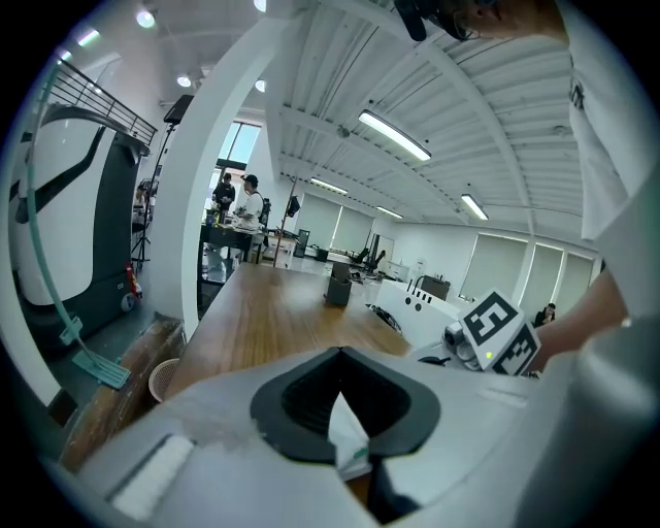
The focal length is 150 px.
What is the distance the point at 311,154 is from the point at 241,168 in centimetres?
338.2

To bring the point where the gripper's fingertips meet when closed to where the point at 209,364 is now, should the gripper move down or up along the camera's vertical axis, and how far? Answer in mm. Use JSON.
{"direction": "down", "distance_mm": 115}

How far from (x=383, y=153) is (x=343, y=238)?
9.627ft

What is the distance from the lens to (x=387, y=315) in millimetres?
2215

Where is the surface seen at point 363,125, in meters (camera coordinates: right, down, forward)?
(0.450, -2.208, 1.893)

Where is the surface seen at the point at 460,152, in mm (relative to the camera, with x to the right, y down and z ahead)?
(1888, -1737, 1626)

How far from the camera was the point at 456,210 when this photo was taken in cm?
328.9

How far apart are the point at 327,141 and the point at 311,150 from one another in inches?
23.80

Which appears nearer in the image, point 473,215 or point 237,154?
point 473,215

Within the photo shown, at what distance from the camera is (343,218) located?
190.92 inches

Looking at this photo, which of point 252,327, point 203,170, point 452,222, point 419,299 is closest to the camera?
point 252,327

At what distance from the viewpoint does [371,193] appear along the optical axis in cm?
441.2

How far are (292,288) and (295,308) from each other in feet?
0.62

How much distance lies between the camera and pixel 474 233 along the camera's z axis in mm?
3525

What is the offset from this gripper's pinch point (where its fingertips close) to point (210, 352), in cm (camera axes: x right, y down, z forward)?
(-24.0, 10.6, 11.6)

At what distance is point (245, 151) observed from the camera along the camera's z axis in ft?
14.84

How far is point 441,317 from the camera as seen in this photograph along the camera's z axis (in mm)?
1587

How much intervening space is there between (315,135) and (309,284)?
316.3 centimetres

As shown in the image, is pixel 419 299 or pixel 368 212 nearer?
pixel 419 299

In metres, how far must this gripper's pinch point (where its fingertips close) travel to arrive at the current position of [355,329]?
0.40

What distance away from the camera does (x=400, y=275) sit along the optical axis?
4.97 m

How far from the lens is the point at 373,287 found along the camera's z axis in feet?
13.48

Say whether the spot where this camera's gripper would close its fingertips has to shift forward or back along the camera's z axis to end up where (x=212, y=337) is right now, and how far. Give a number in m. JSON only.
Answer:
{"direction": "forward", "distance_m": 0.152}

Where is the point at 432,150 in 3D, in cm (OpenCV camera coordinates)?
(156.0, -187.6, 188.4)

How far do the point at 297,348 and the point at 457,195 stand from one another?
4257 millimetres

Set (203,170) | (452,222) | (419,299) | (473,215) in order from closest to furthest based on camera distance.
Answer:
1. (203,170)
2. (419,299)
3. (473,215)
4. (452,222)

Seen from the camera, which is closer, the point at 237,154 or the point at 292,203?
the point at 292,203
